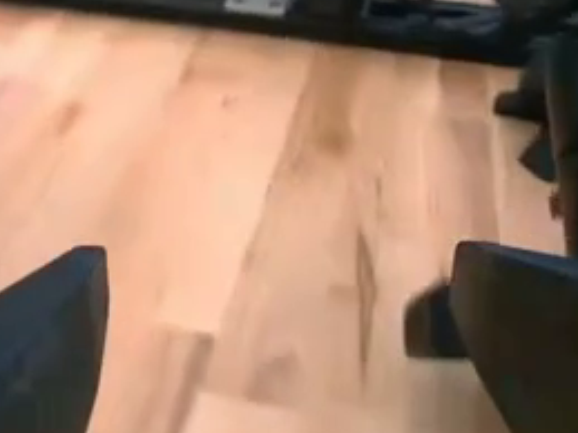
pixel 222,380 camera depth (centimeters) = 32.9
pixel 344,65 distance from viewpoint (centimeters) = 57.5
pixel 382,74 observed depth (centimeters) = 57.0
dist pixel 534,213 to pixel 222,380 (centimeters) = 22.5
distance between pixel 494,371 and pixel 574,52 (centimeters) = 23.1
